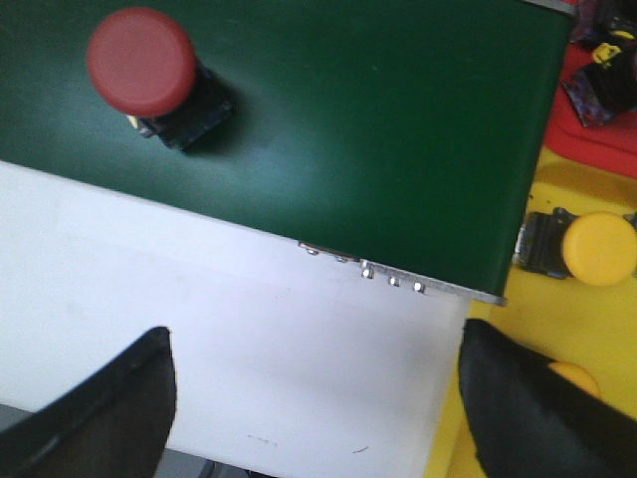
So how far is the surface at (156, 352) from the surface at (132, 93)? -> approx. 4.6 inches
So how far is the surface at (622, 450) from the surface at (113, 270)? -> approx. 11.9 inches
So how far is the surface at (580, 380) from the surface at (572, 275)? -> approx. 2.3 inches
